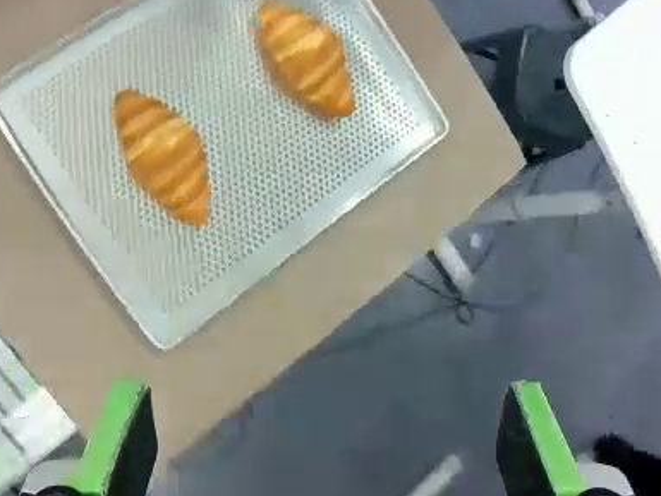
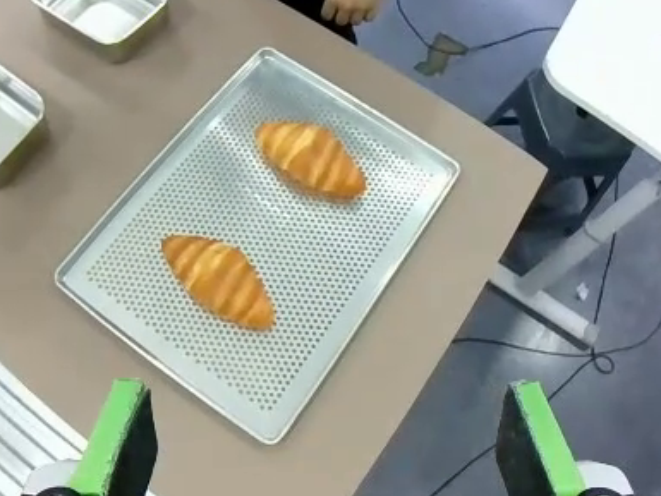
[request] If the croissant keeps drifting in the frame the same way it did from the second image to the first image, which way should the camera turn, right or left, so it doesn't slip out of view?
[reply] left
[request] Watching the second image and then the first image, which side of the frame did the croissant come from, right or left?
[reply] right
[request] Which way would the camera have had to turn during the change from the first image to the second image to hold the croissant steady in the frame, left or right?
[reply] right
